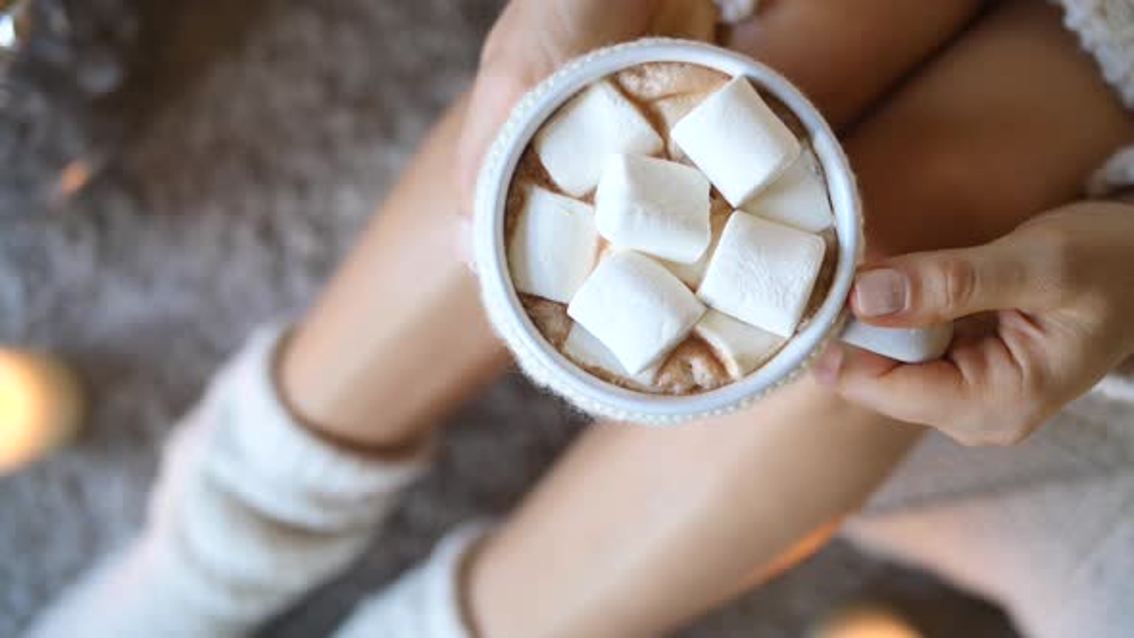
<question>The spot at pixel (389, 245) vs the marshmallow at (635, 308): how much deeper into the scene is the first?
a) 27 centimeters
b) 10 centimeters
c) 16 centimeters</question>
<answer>c</answer>
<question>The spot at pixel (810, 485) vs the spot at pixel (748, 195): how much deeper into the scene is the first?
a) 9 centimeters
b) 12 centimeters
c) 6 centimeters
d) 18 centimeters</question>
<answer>b</answer>
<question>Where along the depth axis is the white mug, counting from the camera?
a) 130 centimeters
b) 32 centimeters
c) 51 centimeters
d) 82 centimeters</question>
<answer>b</answer>
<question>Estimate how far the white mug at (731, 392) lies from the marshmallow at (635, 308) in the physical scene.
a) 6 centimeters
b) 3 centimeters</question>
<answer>b</answer>
